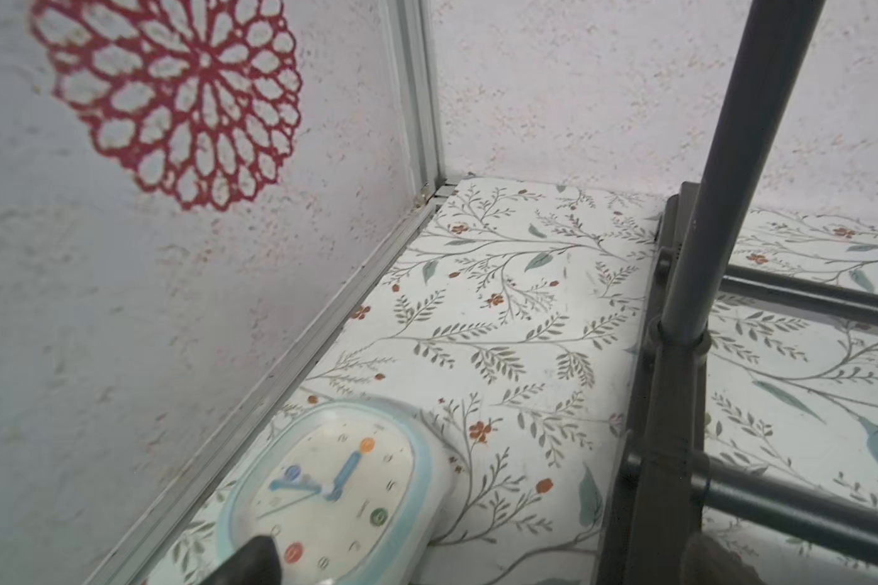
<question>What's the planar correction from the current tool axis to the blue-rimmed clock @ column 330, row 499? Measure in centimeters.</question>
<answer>left 7.5; down 7.6</answer>
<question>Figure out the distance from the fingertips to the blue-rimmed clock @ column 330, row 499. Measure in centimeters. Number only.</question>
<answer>13.4</answer>
